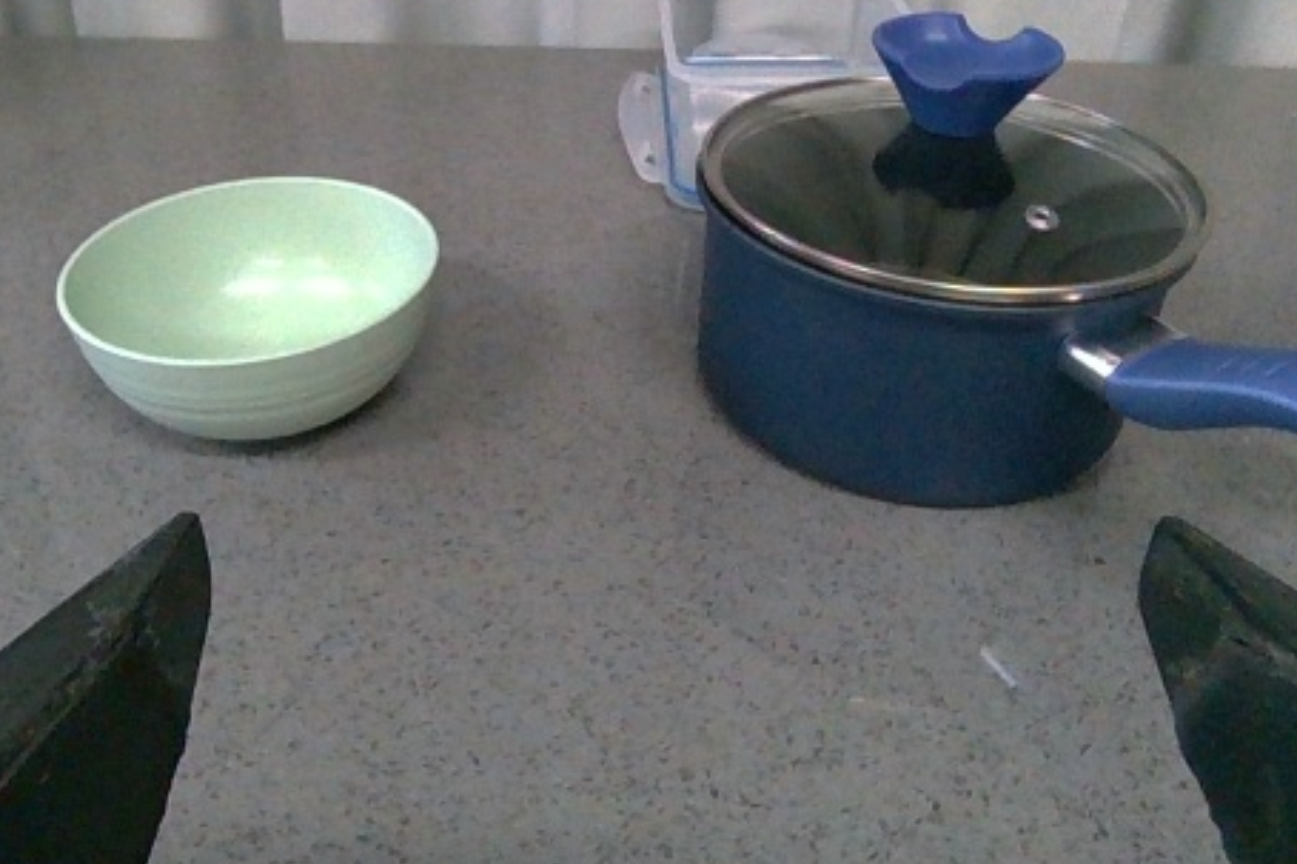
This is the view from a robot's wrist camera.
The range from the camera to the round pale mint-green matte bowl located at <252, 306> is 46.5 cm.
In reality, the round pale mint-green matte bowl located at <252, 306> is 12.5 cm wide.
